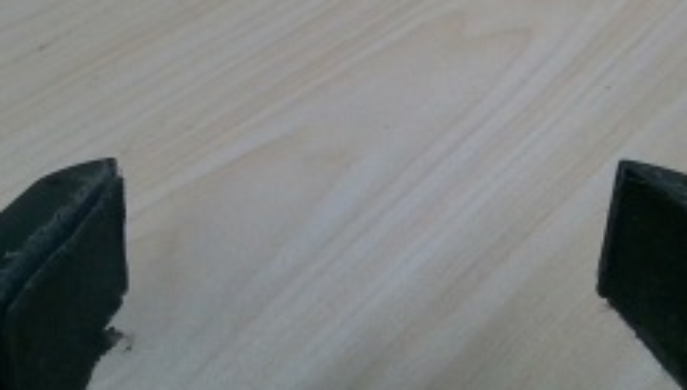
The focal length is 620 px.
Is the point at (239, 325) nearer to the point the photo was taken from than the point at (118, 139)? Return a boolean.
True
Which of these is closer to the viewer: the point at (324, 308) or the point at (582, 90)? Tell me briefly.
The point at (324, 308), I think.
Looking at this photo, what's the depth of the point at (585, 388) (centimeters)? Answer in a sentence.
The point at (585, 388) sits about 14.9 centimeters away.
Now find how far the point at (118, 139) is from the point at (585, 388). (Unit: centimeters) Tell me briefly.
About 14.3 centimeters, straight-line.
